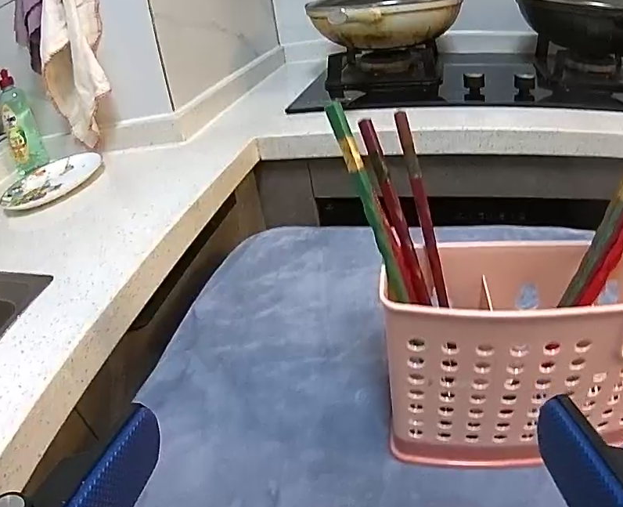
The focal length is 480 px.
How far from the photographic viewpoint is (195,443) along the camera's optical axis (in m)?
0.358

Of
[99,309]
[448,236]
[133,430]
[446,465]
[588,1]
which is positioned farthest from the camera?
[588,1]

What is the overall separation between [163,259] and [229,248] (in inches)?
7.07

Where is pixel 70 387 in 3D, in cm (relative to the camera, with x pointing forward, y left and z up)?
(38.0, 21.7, -11.7)

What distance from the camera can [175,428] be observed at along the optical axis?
371 millimetres

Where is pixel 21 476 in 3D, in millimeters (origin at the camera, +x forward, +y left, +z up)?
(310, 240, -179)

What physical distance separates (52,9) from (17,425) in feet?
2.230

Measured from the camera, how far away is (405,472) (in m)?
0.310

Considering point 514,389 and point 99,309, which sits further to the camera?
point 99,309

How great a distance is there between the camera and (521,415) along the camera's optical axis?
268 mm

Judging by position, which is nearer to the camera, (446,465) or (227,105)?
(446,465)

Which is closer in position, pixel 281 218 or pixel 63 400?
pixel 63 400

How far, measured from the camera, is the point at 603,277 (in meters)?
0.241

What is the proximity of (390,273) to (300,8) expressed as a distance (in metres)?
1.121

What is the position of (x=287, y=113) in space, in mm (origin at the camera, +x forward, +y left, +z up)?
(833, 44, 249)

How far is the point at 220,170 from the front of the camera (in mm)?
666

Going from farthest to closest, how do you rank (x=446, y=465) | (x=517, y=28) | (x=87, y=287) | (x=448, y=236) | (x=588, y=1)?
(x=517, y=28) → (x=588, y=1) → (x=448, y=236) → (x=87, y=287) → (x=446, y=465)

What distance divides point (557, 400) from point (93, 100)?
2.702 ft

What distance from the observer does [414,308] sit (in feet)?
0.785

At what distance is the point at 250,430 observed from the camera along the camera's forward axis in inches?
14.24

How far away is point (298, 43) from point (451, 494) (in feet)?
3.951

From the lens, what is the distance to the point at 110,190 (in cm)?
68.3

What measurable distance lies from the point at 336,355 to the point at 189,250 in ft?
0.859
